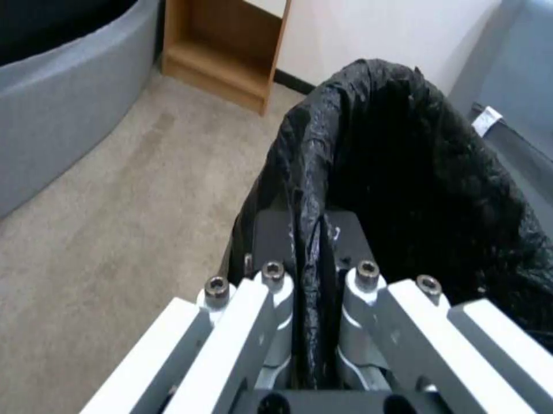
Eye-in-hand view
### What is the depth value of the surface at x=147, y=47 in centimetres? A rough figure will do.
That's 89 centimeters.

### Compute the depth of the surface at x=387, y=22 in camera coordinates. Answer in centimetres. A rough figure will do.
About 121 centimeters from the camera.

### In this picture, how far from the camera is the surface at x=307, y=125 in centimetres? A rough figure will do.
The depth is 12 centimeters.

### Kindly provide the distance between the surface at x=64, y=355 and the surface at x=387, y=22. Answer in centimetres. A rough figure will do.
That's roughly 136 centimeters.

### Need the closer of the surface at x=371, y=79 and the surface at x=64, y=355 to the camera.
The surface at x=371, y=79 sits closer.

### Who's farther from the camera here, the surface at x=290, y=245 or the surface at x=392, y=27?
The surface at x=392, y=27 is the farther one.

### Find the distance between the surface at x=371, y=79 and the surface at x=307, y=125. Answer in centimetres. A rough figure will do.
Somewhere around 6 centimeters.

